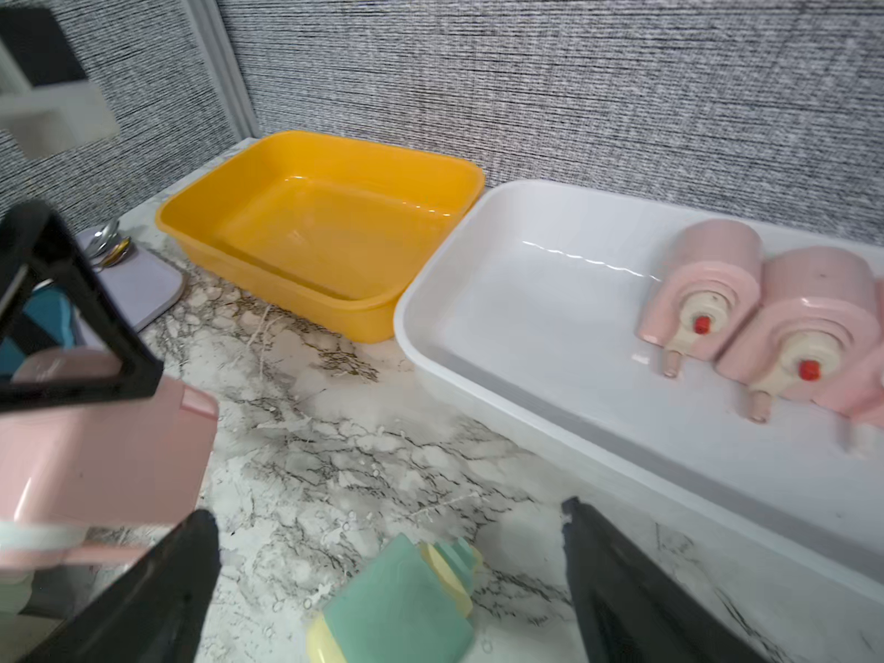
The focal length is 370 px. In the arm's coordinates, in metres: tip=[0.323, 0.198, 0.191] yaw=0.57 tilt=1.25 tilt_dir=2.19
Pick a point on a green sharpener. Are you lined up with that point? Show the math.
Green sharpener: at (395, 614)
Where the gripper would land if lowered straight down: (420, 612)
Gap right in the picture: about -0.012 m
Gap up in the picture: about 0.000 m
Picture right, in the arm's axes = (cos(yaw), sin(yaw)) = (cos(0.57), sin(0.57)) = (0.842, 0.540)
Picture up, in the arm's axes = (-sin(yaw), cos(yaw)) = (-0.540, 0.842)
Move = gap right * picture right + gap up * picture up = -0.012 * (0.842, 0.540) + 0.000 * (-0.540, 0.842) = (-0.010, -0.006) m
Target = tip + move = (0.323, 0.198) + (-0.010, -0.006) = (0.313, 0.192) m
Distance to move = sqrt((-0.010)^2 + (-0.006)^2) = 0.012 m
Lined up (within 0.02 m)? 0.012 < 0.02, so yes
